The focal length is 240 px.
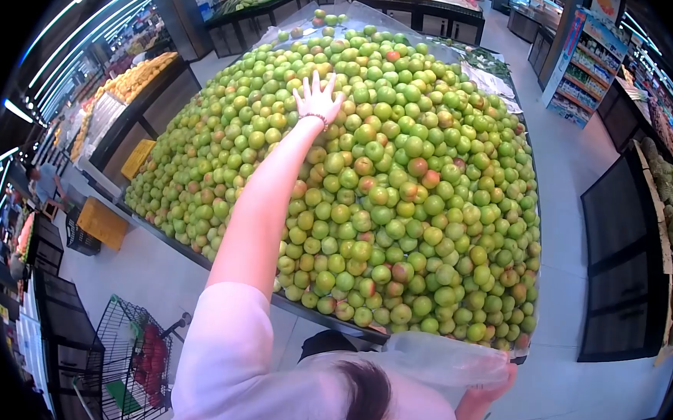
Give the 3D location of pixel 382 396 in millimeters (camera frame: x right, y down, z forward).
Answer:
(42, 177, 170)

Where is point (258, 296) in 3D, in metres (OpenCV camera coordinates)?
(-0.073, 0.079, 0.200)

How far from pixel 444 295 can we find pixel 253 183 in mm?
386

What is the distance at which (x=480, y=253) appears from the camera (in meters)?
0.404

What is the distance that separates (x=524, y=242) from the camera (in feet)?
1.392

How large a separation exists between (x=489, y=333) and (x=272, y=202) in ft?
1.589

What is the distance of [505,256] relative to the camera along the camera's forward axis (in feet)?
1.325

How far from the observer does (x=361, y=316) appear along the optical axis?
447 millimetres

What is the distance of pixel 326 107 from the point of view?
45.0cm

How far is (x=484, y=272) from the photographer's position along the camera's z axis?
15.11 inches

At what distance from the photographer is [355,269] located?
0.464 metres

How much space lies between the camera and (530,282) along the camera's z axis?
0.390m

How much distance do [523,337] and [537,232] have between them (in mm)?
270

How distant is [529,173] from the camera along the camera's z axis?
48.6cm

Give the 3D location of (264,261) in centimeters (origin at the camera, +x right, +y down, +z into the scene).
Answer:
(-7.9, 5.6, 24.8)
